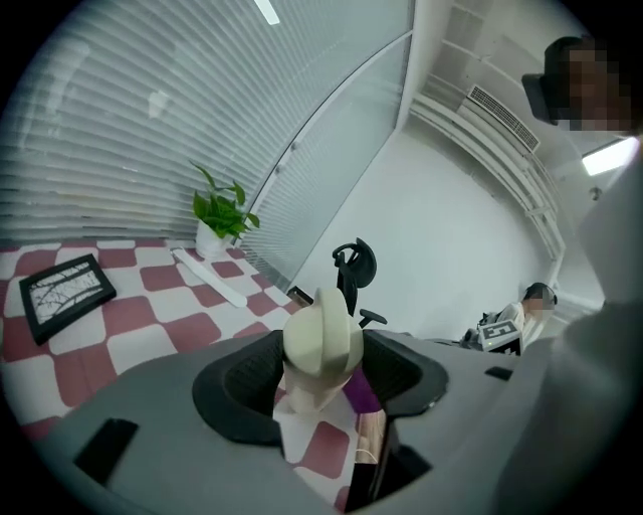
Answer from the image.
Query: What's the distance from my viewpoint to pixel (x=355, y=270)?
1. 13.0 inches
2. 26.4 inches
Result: 2. 26.4 inches
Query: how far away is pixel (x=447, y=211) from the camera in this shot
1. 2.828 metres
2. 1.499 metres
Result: 2. 1.499 metres
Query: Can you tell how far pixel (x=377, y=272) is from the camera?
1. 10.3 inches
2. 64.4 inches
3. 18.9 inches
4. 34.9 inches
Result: 2. 64.4 inches
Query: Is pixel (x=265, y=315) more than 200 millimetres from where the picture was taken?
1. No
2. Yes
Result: 2. Yes
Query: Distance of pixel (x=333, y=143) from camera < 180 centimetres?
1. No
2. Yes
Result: 2. Yes
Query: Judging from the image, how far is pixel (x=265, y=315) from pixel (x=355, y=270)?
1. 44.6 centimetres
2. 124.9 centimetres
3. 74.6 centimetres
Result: 1. 44.6 centimetres
